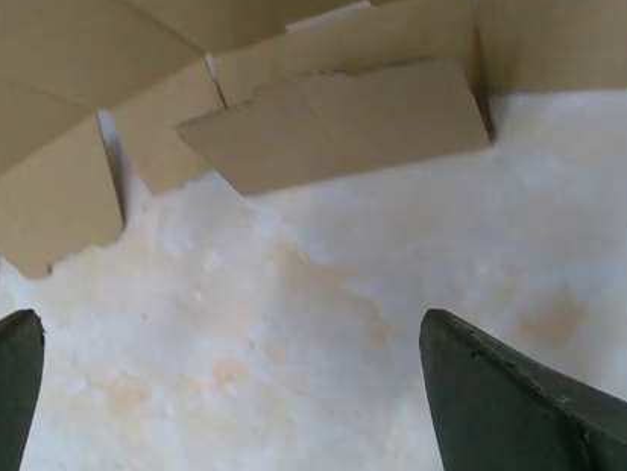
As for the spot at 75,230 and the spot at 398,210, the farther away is the spot at 75,230.
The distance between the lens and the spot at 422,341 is 15.4 cm.
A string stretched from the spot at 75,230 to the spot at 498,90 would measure 16.9 cm.
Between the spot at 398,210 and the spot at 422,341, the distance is 7.3 cm.
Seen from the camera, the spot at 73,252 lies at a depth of 26.8 cm.
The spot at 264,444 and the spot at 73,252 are 11.2 cm apart.
